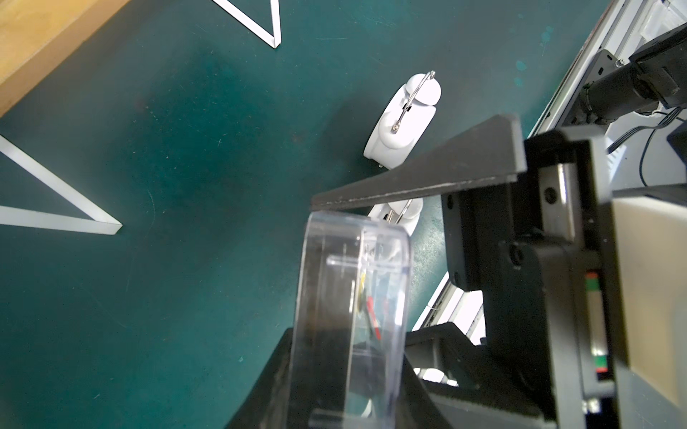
Of pixel <349, 158> and the twin-bell clock @ <403, 119>, the lower depth value goes to the twin-bell clock @ <403, 119>.
The twin-bell clock @ <403, 119> and pixel <574, 225> sit about 0.179 m from each other.
Of pixel <574, 225> and pixel <231, 300>, the one with the larger depth is pixel <231, 300>.
Looking through the camera, pixel <129, 323> is about 0.255 m away.
The estimated depth of pixel <603, 371> from the camera is 0.075 m.
Measured point to point, pixel <603, 371> and pixel <349, 158> are 0.275 m apart.
